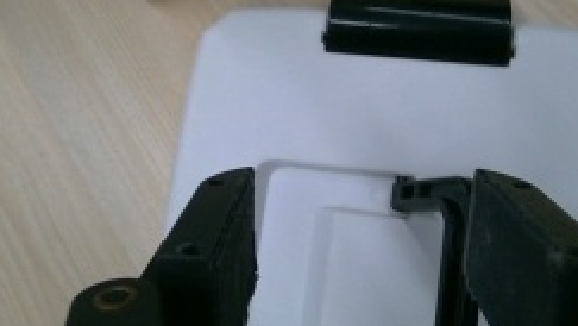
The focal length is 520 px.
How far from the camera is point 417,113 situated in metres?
0.190

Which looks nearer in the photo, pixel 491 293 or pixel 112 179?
pixel 491 293

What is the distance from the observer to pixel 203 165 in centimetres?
20.2

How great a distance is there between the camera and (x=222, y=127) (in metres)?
0.202

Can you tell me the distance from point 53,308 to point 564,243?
0.220m

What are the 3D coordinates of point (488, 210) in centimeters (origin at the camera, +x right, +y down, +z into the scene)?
(3.6, 0.9, 9.1)

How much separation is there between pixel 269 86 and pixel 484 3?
0.278ft

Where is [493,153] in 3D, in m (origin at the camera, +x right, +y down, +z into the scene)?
(0.074, -0.003, 0.184)

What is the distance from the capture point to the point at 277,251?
0.637 ft

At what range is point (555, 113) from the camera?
0.598 feet

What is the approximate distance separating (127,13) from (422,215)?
16.5 cm

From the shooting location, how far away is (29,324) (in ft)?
0.757

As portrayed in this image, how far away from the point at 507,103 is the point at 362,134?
0.054 meters

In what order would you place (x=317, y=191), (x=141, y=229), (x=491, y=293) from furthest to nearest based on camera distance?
(x=141, y=229), (x=317, y=191), (x=491, y=293)

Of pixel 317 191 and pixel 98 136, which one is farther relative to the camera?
pixel 98 136

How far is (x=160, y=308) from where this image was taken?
6.7 centimetres

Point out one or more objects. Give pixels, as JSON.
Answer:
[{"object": "handle", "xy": [448, 277]}]

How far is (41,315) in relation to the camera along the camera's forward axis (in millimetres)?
230
